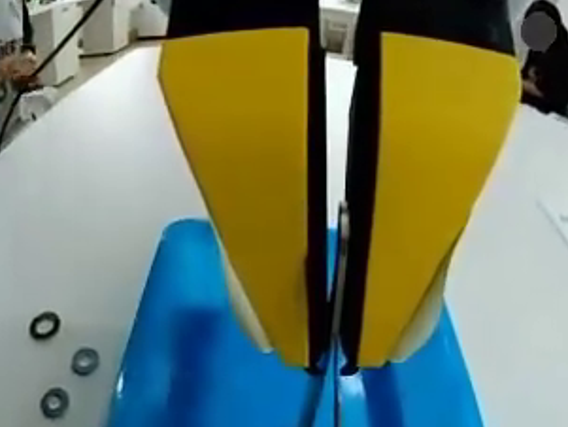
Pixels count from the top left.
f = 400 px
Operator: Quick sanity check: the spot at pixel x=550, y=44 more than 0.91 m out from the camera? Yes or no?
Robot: Yes.
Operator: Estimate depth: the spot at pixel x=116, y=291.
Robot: 0.210 m.
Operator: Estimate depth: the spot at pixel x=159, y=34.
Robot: 4.093 m.
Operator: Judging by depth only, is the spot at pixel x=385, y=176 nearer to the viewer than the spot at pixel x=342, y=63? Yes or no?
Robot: Yes.
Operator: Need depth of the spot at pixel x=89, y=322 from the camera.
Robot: 0.190 m.
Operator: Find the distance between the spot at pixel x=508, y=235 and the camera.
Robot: 0.303 m.
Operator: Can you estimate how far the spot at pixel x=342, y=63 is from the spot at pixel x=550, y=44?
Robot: 1.622 m.
